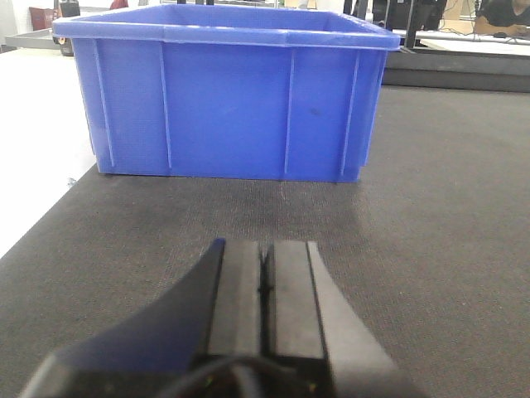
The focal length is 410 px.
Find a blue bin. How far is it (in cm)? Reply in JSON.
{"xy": [228, 91], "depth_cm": 44.1}
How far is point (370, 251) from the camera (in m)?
0.364
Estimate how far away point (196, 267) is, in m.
0.103
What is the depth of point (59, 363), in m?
0.060
